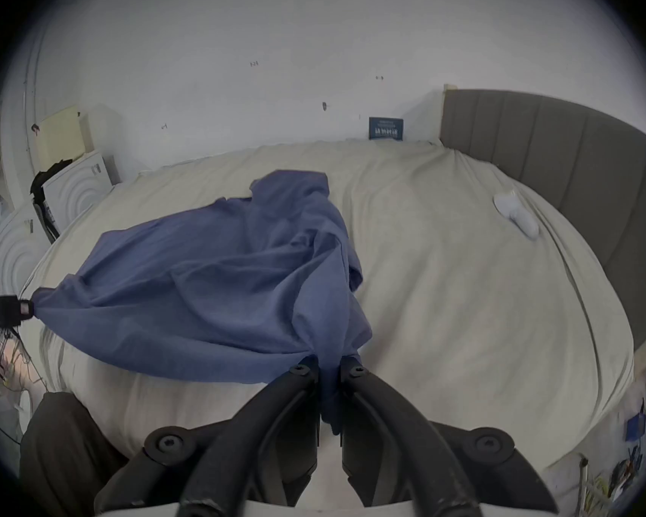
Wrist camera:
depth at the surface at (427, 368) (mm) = 152
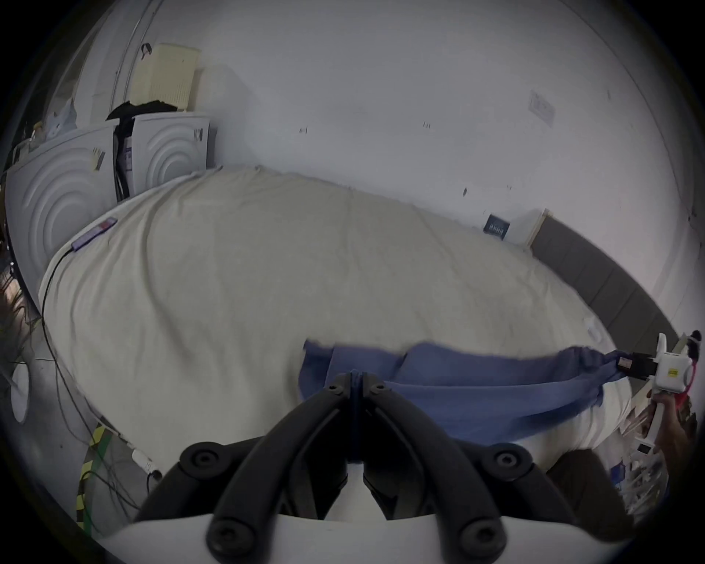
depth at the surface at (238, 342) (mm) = 211
